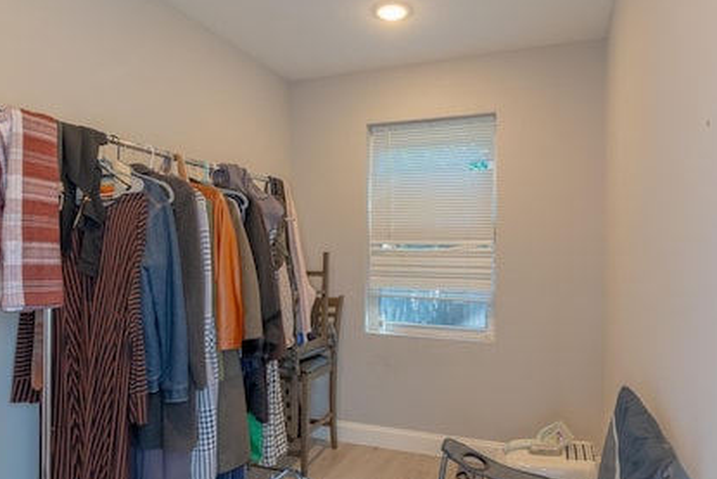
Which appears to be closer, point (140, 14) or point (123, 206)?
point (123, 206)

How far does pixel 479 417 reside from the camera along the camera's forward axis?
2.73m

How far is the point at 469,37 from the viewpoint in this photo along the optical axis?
254 cm

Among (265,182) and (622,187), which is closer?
(622,187)

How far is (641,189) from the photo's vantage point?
1389mm

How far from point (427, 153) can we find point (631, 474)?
2.20m

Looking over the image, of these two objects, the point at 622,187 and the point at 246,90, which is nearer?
the point at 622,187

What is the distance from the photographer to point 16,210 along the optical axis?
135cm

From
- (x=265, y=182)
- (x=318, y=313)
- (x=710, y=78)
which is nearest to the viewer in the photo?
(x=710, y=78)

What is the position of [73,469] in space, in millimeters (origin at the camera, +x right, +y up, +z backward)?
(-907, -737, -1540)

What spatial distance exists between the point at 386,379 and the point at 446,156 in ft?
4.73

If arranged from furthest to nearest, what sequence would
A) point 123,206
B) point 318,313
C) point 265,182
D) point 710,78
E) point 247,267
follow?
point 318,313 → point 265,182 → point 247,267 → point 123,206 → point 710,78

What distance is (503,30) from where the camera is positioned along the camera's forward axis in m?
2.45

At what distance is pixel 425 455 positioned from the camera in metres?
2.84

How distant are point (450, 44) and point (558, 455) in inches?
85.7

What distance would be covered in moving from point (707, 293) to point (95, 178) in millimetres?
1662

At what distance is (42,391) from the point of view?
1506mm

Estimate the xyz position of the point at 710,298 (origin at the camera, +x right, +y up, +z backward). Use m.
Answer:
(0.62, -0.10, -0.79)

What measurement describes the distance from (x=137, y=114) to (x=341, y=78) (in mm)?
1409

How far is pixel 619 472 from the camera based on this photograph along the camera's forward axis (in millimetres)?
1114

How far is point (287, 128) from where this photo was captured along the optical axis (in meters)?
3.21

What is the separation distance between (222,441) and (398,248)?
1.58 metres

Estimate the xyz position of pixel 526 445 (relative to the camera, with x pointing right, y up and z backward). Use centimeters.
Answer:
(81, -99, -222)
